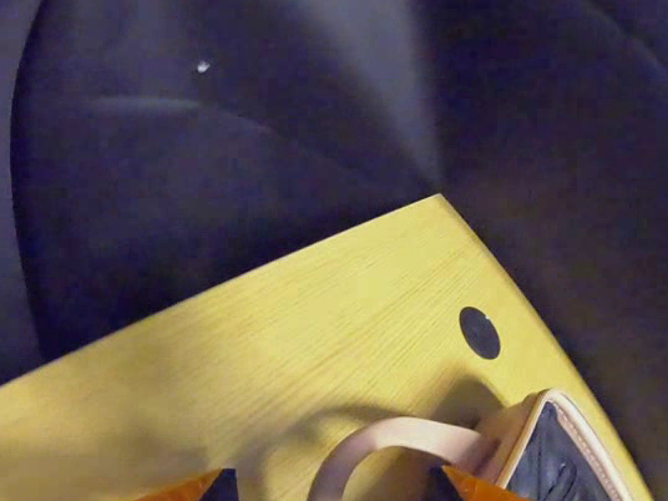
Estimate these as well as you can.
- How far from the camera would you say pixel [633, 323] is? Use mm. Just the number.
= 278
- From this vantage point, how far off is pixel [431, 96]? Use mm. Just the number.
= 329
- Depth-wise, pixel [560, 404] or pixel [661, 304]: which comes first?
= pixel [560, 404]
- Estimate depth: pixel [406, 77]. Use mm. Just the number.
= 319
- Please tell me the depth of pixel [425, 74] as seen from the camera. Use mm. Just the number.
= 313
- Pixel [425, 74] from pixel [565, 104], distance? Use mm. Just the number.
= 124
